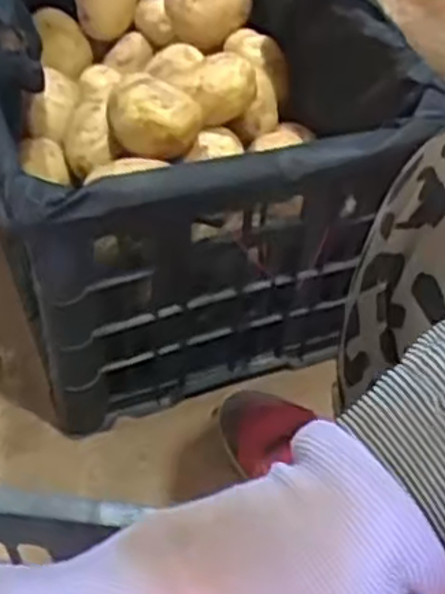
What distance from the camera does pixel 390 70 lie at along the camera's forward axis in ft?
2.295

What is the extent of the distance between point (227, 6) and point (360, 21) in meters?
0.178

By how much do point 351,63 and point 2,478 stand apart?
468 mm

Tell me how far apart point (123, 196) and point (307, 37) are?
279 mm

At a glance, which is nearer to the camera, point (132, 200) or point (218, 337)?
point (132, 200)

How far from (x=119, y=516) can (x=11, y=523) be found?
58mm

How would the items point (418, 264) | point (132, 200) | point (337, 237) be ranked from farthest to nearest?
point (337, 237) > point (132, 200) > point (418, 264)

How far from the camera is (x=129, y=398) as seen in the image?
2.538ft

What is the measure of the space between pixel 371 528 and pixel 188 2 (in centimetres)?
68.5

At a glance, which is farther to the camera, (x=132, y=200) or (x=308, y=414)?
(x=308, y=414)

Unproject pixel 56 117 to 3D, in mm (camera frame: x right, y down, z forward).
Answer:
(-149, -161, 798)

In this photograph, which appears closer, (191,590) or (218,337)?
(191,590)

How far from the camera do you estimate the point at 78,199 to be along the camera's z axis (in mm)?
552

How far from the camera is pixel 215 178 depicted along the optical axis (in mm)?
589

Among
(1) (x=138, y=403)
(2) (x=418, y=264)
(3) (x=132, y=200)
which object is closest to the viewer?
(2) (x=418, y=264)

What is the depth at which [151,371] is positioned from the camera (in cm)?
75.4

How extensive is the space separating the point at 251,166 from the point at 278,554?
1.307 feet

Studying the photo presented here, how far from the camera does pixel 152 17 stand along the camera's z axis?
895mm

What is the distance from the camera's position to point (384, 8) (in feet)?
2.288

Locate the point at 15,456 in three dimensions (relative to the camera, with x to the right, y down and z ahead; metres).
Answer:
(-0.184, 0.143, 0.757)

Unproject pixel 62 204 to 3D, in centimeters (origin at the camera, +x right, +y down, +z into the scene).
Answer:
(-10.1, -5.7, 55.2)

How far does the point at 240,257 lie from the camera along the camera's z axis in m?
0.682

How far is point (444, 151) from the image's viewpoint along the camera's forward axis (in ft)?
1.229
